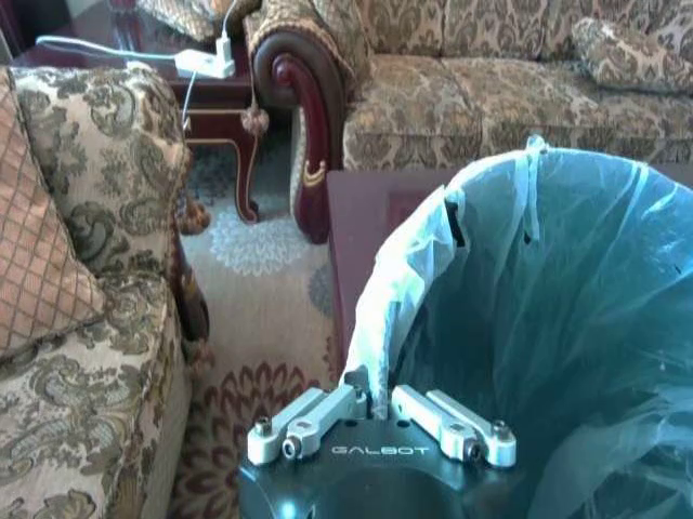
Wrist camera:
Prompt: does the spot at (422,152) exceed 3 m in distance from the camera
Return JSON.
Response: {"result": false}

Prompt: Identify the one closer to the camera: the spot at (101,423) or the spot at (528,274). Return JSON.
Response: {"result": "spot at (528,274)"}

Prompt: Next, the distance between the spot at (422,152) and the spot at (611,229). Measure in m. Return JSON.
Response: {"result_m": 1.141}

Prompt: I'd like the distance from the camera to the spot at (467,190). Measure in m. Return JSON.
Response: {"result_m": 0.217}

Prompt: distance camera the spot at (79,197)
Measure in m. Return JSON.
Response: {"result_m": 0.722}

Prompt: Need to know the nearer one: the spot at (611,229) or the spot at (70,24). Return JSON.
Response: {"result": "spot at (611,229)"}

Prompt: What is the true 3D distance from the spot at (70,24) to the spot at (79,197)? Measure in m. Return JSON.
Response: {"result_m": 1.302}

